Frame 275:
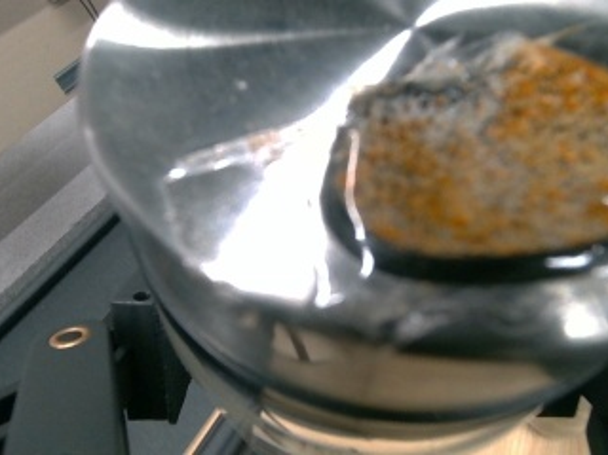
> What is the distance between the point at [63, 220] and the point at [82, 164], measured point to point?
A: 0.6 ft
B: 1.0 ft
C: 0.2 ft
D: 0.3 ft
B
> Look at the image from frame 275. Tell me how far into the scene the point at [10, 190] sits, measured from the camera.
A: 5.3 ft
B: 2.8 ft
A
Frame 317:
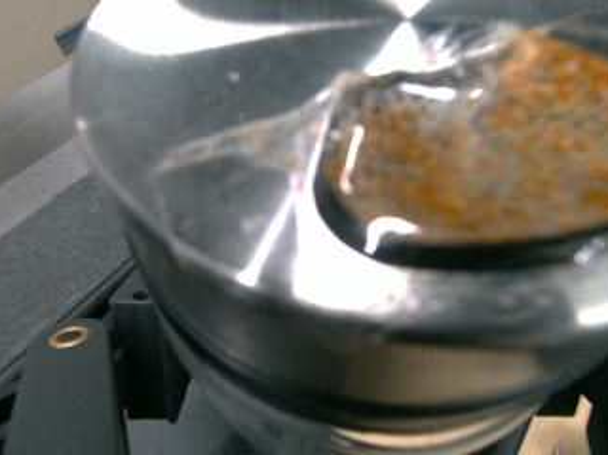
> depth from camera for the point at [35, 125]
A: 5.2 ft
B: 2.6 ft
A
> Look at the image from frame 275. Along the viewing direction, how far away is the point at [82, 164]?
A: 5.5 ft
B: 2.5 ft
A
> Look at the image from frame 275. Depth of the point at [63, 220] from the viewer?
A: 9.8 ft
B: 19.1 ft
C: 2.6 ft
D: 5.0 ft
D
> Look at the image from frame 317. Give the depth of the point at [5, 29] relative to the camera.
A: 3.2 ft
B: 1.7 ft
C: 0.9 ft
A
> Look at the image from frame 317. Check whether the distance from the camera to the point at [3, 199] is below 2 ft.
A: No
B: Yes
A
